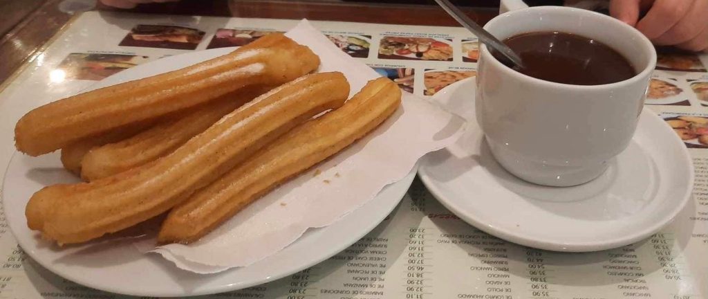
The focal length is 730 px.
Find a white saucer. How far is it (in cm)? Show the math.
Location: (561, 209)
Endpoints: (420, 177), (688, 196)
Size in pixels = √((688 − 420)² + (196 − 177)²) = 269 px
Real size ≈ 14.6 cm
Distance from the camera = focal length × real size ÷ size in pixels = 730 × 14.6 ÷ 269 = 39.6 cm
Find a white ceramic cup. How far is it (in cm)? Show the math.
Location: (561, 110)
Endpoints: (507, 169), (623, 23)
Size in pixels = √((623 − 507)² + (169 − 23)²) = 186 px
Real size ≈ 9.7 cm
Distance from the camera = focal length × real size ÷ size in pixels = 730 × 9.7 ÷ 186 = 38.1 cm
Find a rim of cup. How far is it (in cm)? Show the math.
Location: (586, 13)
Endpoints: (481, 45), (655, 55)
Size in pixels = √((655 − 481)² + (55 − 45)²) = 174 px
Real size ≈ 9.2 cm
Distance from the camera = focal length × real size ÷ size in pixels = 730 × 9.2 ÷ 174 = 38.6 cm
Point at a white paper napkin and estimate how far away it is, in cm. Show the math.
Location: (338, 173)
Endpoints: (197, 272), (420, 99)
Size in pixels = √((420 − 197)² + (272 − 99)²) = 282 px
Real size ≈ 15.2 cm
Distance from the camera = focal length × real size ÷ size in pixels = 730 × 15.2 ÷ 282 = 39.3 cm
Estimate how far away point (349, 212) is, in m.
0.375
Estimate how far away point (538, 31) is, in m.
0.418
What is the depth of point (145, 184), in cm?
35.4
